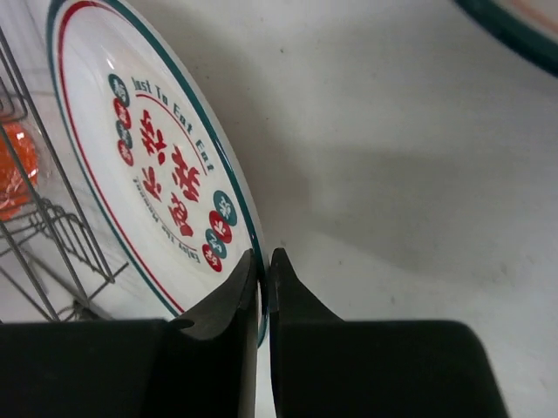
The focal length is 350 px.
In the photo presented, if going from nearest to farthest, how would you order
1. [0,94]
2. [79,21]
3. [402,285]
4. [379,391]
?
[379,391]
[402,285]
[79,21]
[0,94]

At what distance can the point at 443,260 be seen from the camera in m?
0.123

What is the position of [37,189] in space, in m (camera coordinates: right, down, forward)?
(-0.276, -0.025, 0.385)

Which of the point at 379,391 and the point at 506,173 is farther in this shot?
the point at 506,173

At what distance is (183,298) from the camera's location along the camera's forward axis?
233 millimetres

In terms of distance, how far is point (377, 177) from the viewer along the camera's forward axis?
123mm

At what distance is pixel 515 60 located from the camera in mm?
85

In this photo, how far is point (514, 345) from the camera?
0.121 meters

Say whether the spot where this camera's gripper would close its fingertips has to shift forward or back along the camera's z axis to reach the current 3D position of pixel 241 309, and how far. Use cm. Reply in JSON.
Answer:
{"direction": "back", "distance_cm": 6.6}

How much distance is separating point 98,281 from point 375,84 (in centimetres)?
42.8

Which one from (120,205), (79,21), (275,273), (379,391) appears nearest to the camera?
(379,391)

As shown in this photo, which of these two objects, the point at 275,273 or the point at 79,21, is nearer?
the point at 275,273

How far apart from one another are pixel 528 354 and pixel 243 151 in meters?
0.135

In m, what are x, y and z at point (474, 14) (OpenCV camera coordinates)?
(0.048, -0.049, 0.085)

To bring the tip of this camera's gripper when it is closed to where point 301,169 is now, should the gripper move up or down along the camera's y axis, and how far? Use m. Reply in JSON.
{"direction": "up", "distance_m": 0.036}

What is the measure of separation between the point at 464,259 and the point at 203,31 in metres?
0.133

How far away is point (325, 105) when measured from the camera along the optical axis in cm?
12.3

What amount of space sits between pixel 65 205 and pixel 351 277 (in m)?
0.336

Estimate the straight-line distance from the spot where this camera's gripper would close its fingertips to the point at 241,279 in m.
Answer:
0.044

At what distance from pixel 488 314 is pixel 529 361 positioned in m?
0.022

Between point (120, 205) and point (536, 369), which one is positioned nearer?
point (536, 369)

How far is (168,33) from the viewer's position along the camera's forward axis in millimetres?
152

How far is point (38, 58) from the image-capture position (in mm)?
246

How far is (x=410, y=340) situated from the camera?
3.2 centimetres

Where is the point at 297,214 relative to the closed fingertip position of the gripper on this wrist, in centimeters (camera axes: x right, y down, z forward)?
(1.3, -1.8, 0.6)

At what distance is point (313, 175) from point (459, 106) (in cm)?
5.9

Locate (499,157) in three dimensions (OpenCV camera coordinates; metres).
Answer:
(0.062, -0.015, 0.097)
